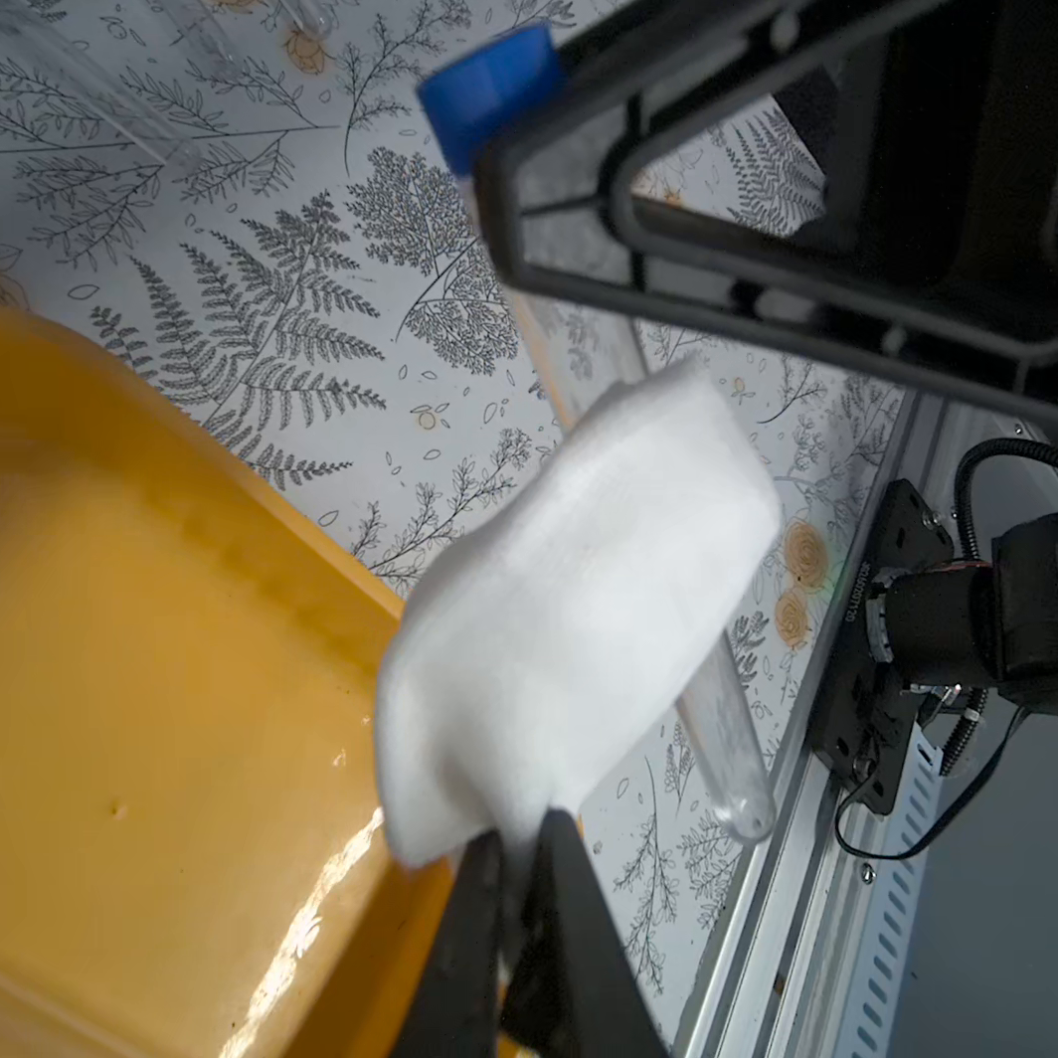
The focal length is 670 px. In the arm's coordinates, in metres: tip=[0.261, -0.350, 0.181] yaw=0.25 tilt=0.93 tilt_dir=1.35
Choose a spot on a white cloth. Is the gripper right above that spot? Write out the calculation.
White cloth: pixel (567, 615)
Spot straight below the gripper: (268, 761)
Gap right in the image ~ 0.000 m
Gap up in the image ~ 0.029 m
Image right, in the arm's axes = (cos(yaw), sin(yaw)) = (cos(0.25), sin(0.25)) = (0.969, 0.247)
Image up, in the arm's axes = (-sin(yaw), cos(yaw)) = (-0.247, 0.969)
Move = gap right * image right + gap up * image up = 0.000 * (0.969, 0.247) + 0.029 * (-0.247, 0.969) = (-0.007, 0.028) m
Target = tip + move = (0.261, -0.350) + (-0.007, 0.028) = (0.254, -0.322) m
Length of the move = sqrt((-0.007)**2 + 0.028**2) = 0.029 m
Lined up (within 0.02 m)? 0.029 >= 0.02, so no
